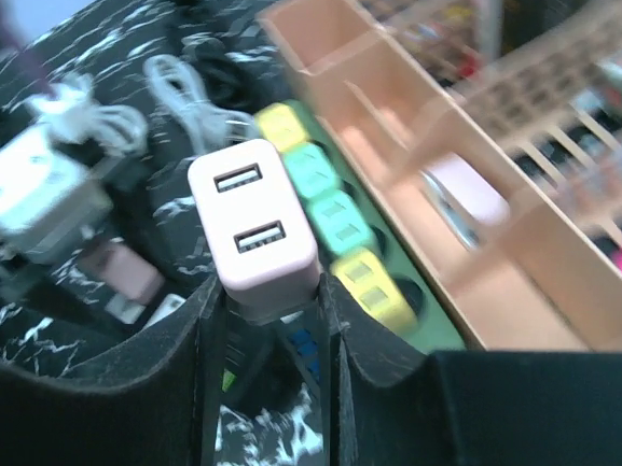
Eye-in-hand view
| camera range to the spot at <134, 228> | 0.295 m |
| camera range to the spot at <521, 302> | 0.304 m |
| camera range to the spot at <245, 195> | 0.115 m |
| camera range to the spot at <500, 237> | 0.265 m |
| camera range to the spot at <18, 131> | 0.261 m |
